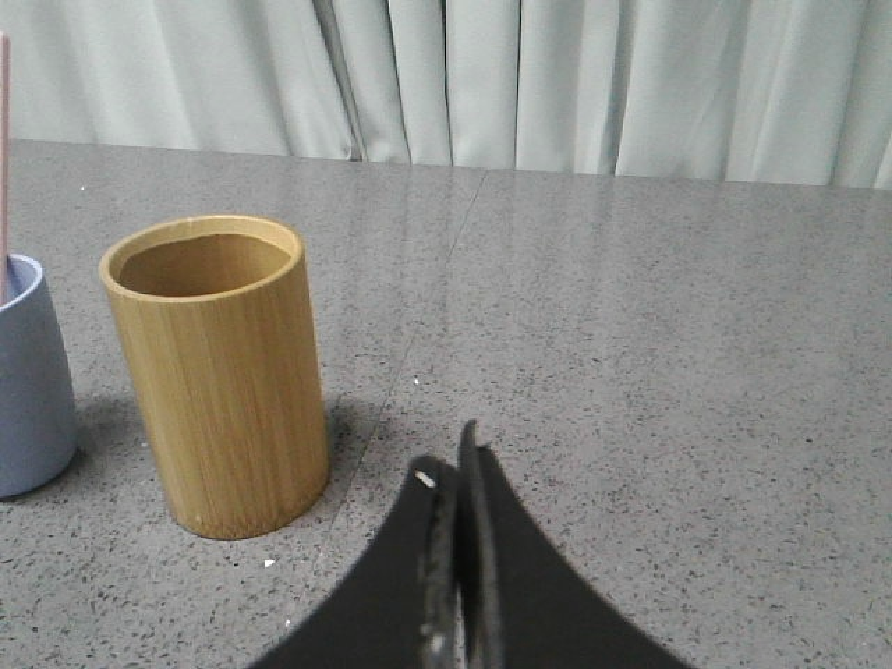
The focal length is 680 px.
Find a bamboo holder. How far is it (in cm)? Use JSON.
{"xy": [237, 467], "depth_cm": 30.2}
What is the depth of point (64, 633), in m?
0.283
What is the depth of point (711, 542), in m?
0.320
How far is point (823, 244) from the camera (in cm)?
58.9
